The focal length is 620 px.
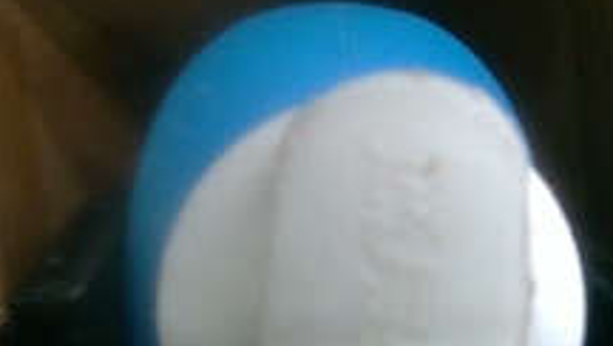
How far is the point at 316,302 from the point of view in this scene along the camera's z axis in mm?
62

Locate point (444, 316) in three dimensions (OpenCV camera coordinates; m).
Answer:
(0.014, 0.015, 0.063)

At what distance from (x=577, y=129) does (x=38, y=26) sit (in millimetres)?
88

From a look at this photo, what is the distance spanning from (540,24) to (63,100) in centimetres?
8.8

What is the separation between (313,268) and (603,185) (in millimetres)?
45

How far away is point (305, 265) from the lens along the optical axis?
6.2 centimetres

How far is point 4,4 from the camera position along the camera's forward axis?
0.315ft

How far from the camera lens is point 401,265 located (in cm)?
6.2

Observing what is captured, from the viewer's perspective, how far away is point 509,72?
0.11m

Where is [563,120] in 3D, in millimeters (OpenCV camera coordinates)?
(44, -9, 110)

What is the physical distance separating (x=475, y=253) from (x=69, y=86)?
0.244ft

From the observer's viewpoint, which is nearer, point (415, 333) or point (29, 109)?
point (415, 333)

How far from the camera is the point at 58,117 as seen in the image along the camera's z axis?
0.11 metres

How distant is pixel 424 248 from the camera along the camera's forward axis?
0.06 meters

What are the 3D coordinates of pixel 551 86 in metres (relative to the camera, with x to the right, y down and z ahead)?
(0.042, -0.015, 0.112)

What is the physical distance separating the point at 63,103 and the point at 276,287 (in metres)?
0.07

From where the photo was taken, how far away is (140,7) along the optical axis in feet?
0.38

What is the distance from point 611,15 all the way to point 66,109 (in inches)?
3.55

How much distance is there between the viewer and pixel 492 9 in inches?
4.47
